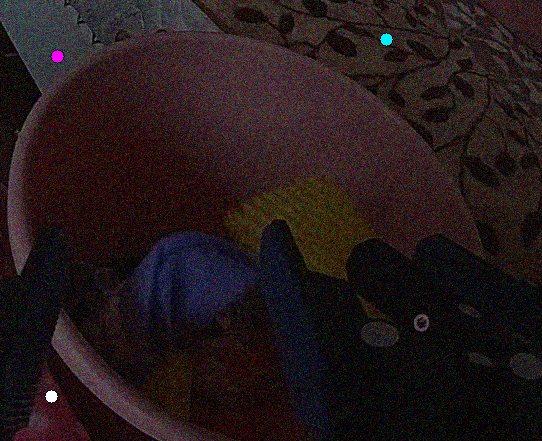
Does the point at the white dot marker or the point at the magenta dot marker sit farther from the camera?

the point at the magenta dot marker

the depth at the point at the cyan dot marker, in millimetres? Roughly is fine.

about 383 millimetres

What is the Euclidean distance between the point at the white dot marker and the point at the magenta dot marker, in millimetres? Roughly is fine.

about 613 millimetres

